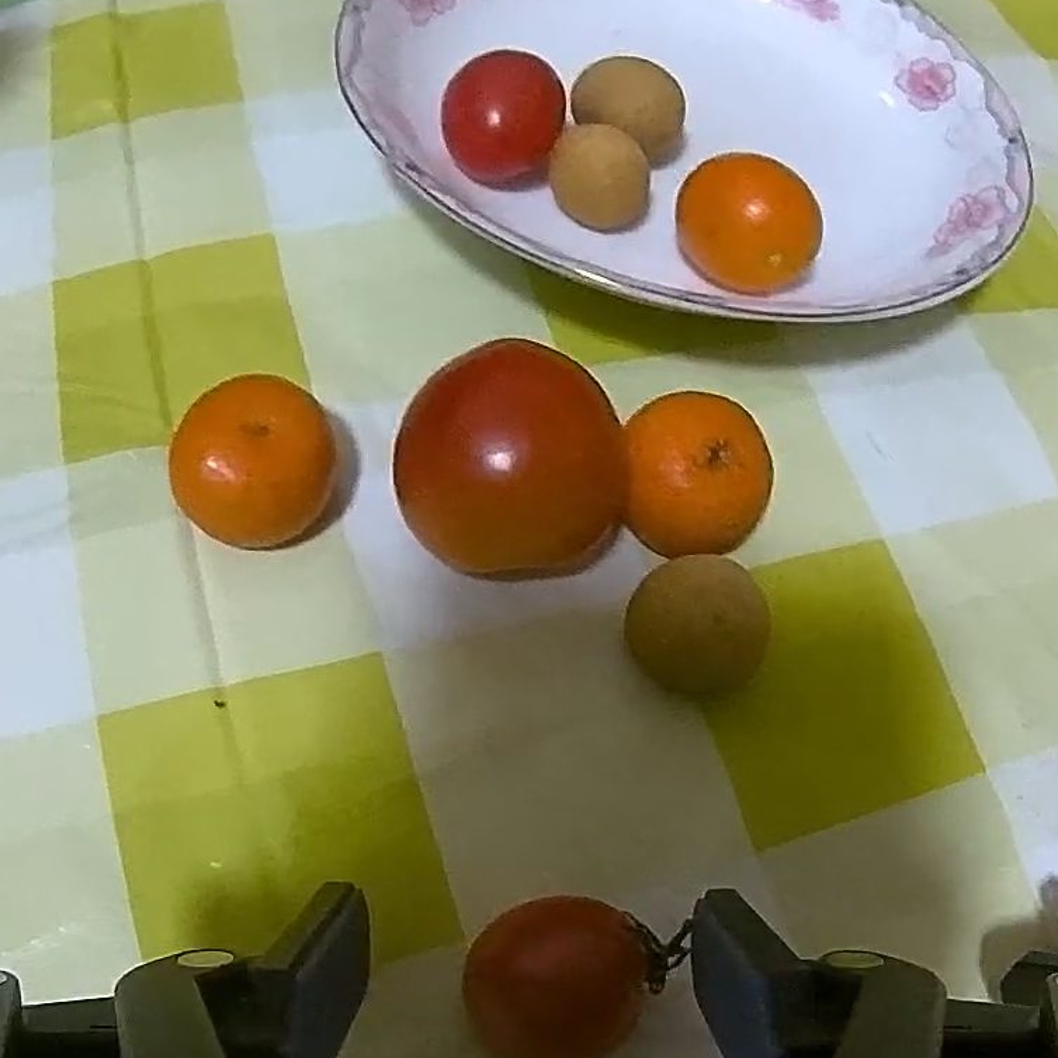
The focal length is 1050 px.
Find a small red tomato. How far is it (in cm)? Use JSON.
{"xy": [505, 97], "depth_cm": 21.7}
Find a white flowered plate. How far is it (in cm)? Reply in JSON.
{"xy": [801, 59], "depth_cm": 27.3}
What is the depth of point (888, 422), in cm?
23.5
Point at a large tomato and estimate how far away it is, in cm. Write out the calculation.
Pixel: (512, 446)
Opposite edges: (502, 341), (516, 573)
Apparent size = √((516 − 502)² + (573 − 341)²) = 232 px
Real size ≈ 4.2 cm
Distance from the camera = focal length × real size / apparent size = 1050 × 4.2 / 232 = 19.0 cm
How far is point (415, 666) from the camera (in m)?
0.196
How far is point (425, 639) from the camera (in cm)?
19.8
